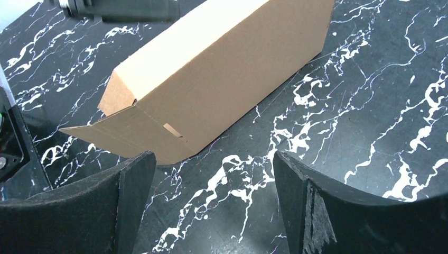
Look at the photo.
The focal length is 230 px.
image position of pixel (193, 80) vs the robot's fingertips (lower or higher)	higher
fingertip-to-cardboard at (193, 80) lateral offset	1.4 centimetres to the left
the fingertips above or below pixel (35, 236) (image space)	above
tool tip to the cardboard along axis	5.6 centimetres
